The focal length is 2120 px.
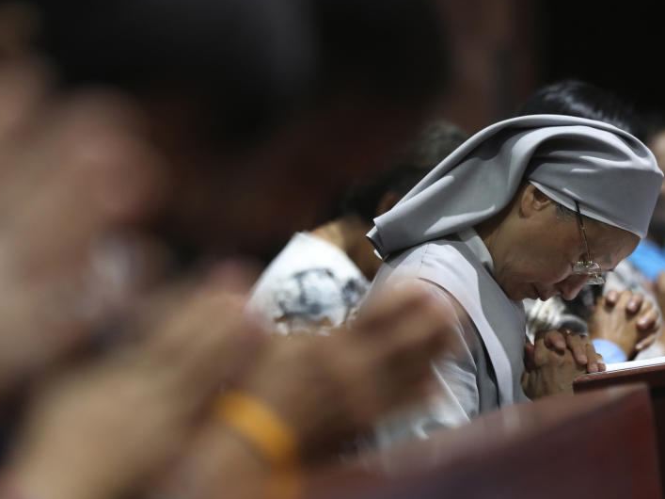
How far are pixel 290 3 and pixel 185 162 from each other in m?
0.23

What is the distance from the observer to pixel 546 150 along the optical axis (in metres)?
4.92

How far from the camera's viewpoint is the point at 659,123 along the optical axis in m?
8.53

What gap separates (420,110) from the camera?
7.98 ft

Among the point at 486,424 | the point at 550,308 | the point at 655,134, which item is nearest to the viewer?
the point at 486,424

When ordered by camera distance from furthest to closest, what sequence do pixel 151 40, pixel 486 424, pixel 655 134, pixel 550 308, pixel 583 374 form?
1. pixel 655 134
2. pixel 550 308
3. pixel 583 374
4. pixel 486 424
5. pixel 151 40

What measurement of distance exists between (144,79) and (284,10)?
0.73ft

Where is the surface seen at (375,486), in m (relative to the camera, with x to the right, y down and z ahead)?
(0.04, 0.21, 1.85)

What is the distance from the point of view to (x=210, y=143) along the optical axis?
2098 mm

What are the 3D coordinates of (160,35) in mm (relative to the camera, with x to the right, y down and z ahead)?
(-163, -202, 2008)

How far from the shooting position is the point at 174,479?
185 cm

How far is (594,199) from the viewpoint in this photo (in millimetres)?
4808

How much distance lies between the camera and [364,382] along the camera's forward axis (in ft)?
7.11

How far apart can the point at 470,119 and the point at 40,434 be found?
30.1ft

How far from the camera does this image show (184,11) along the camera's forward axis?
203 cm

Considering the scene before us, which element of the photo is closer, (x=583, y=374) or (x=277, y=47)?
(x=277, y=47)

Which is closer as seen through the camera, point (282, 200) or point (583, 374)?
point (282, 200)

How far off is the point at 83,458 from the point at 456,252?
125 inches

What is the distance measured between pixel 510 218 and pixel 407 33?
2.65m

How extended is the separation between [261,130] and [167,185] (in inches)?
7.1

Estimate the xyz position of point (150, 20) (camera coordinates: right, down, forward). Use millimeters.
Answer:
(-172, -217, 2012)

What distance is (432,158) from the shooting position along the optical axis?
596cm

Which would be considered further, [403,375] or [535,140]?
[535,140]
